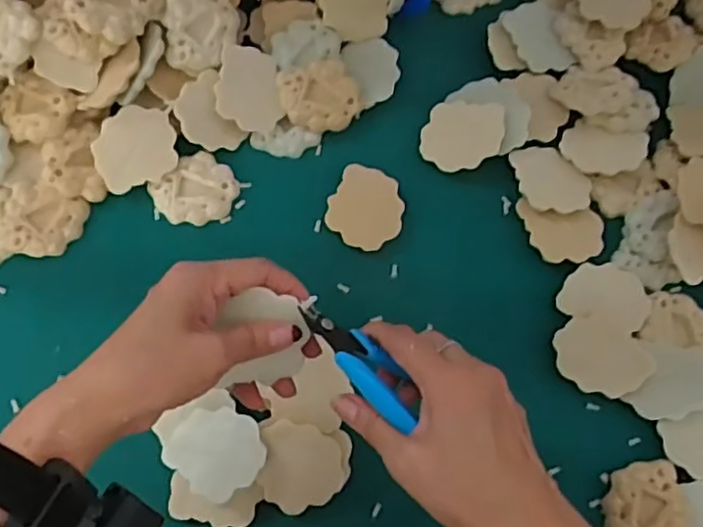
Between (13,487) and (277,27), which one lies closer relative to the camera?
(13,487)

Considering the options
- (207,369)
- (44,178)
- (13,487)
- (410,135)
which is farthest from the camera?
(410,135)

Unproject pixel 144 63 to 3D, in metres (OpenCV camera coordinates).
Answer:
(-0.152, -0.147, 0.478)

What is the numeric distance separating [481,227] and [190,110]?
0.240 metres

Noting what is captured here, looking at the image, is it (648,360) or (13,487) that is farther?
(648,360)

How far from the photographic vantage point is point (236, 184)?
20.06 inches

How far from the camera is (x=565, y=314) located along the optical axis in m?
0.499

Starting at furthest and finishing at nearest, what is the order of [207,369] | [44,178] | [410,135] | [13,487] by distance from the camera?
[410,135]
[44,178]
[207,369]
[13,487]

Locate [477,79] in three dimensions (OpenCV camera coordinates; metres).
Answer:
(0.100, -0.147, 0.534)

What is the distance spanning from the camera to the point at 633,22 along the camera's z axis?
536 mm

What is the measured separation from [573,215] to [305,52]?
24.2 cm

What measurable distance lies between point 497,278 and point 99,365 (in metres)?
0.313

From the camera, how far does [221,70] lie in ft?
1.628

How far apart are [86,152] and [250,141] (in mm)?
125

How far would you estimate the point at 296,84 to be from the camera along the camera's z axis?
0.508 m

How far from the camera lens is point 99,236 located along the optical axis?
49.3 cm

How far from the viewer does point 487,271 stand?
0.511 m

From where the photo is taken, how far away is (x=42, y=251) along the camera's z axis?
47.9 centimetres

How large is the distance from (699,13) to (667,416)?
0.342 m

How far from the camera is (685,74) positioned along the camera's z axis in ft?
1.777

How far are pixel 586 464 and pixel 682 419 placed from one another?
7.3 cm

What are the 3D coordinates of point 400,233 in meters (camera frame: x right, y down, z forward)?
(0.037, -0.023, 0.508)

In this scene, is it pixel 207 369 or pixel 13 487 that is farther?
pixel 207 369
